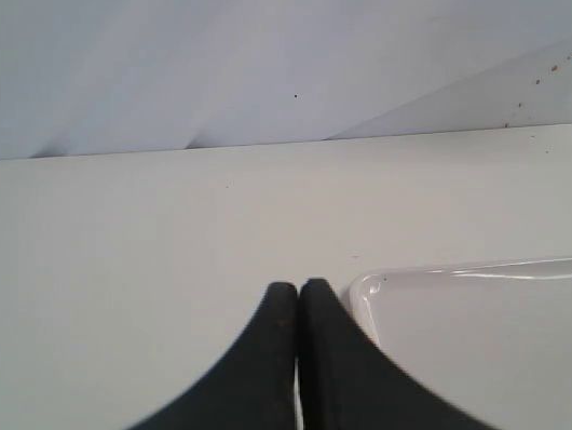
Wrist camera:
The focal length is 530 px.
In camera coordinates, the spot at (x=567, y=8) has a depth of 60.3 centimeters.
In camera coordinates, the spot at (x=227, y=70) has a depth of 62.8 centimeters.
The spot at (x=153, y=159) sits 67.6 centimeters from the camera.
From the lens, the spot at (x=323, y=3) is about 58.8 centimeters away.
